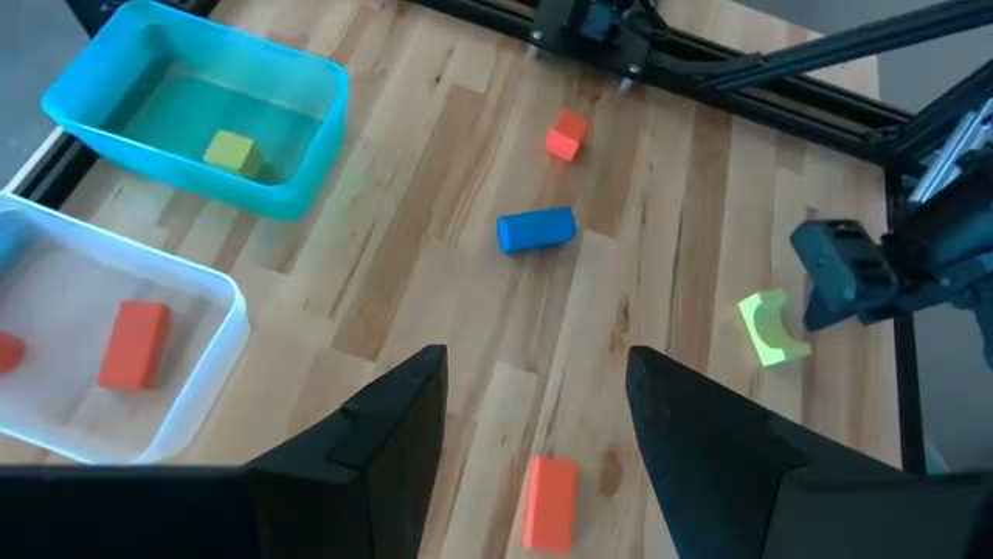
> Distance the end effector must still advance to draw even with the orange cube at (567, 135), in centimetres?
38.2 cm.
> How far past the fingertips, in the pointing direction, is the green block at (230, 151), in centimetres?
30.8 cm.
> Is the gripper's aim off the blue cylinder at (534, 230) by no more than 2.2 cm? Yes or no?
No.
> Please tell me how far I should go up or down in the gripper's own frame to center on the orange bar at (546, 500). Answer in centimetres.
Down: 20.8 cm.
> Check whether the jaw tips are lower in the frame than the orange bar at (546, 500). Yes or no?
No.
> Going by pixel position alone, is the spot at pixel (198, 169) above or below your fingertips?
Above.
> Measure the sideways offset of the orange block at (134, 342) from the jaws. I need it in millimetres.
Left: 263 mm.
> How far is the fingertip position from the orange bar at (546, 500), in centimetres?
27.8 cm.
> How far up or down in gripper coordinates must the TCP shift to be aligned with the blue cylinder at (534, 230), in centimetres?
Down: 4.6 cm.
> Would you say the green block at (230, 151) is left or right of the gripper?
Left.
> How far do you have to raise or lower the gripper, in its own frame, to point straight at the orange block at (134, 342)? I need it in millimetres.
Down: 99 mm.
